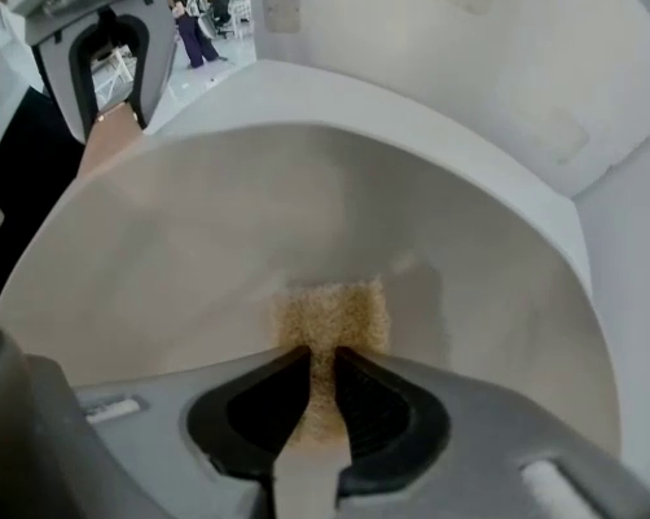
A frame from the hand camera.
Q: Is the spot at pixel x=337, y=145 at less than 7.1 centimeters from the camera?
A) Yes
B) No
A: B
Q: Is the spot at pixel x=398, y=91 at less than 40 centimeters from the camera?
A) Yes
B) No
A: A
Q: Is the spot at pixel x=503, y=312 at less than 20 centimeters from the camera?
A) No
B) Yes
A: B
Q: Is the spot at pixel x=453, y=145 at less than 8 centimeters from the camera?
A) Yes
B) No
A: B
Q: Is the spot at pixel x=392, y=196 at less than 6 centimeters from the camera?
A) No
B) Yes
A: A
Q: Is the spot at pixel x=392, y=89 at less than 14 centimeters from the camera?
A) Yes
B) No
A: B
